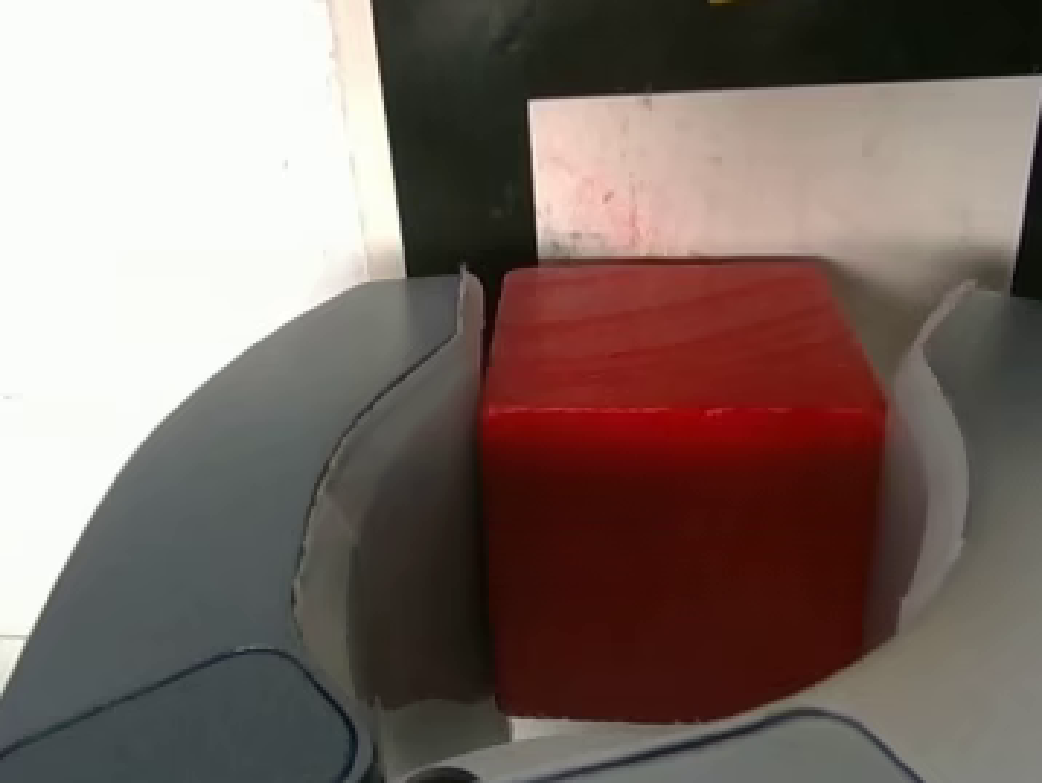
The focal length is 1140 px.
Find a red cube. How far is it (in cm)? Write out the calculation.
Location: (679, 411)
Opposite edges: (484, 491), (877, 491)
Size in pixels = 877 - 484 = 393 px
Physical size: about 3.8 cm
Distance from the camera = focal length * physical size / size in pixels = 1140 * 3.8 / 393 = 11.0 cm
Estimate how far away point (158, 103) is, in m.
0.147
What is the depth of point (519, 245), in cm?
15.2
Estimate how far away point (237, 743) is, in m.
0.070
